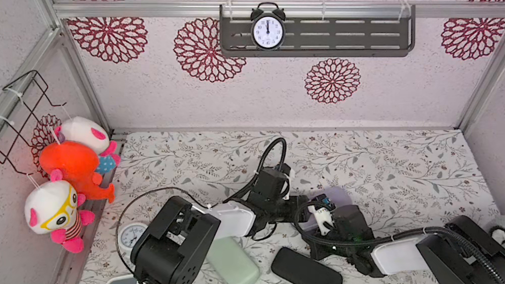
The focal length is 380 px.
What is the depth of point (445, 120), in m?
1.259
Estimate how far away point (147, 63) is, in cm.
108.9
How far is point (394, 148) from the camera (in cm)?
120.2
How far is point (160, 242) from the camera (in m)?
0.575
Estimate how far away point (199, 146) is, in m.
1.199
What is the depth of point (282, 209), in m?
0.893
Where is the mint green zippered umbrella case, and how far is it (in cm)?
(238, 268), 91.0 cm
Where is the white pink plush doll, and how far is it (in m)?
(78, 129), 0.961 m
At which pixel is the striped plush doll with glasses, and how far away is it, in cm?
(52, 207), 81.3 cm
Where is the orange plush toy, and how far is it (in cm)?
(67, 160), 91.6 cm
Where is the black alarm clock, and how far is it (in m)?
(268, 32), 0.920 m
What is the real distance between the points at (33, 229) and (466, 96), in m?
1.252
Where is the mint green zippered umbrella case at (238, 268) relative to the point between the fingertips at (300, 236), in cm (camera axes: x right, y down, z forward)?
-15.6, 6.5, -7.1
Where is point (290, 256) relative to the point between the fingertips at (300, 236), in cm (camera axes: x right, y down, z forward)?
-2.8, 3.9, -5.6
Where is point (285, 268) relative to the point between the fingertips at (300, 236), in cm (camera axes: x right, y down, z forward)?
-4.2, 6.4, -7.3
